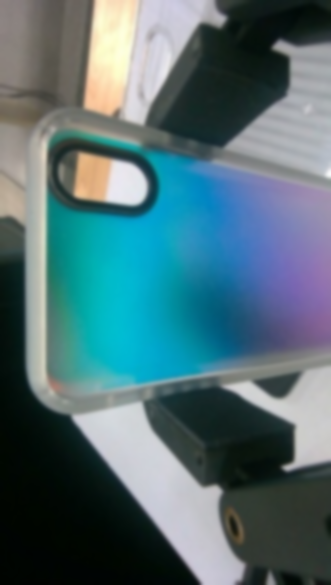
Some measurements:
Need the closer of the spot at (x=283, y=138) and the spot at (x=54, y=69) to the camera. spot at (x=283, y=138)
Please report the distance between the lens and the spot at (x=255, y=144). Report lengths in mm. 259
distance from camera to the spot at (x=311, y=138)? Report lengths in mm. 230
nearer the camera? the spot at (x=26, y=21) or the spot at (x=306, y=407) spot at (x=306, y=407)
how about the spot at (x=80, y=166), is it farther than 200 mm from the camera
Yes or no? Yes
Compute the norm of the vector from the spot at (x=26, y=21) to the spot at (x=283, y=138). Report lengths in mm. 2084
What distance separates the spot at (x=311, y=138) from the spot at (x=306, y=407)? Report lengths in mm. 237
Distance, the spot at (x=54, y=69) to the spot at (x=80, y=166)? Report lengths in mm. 1532
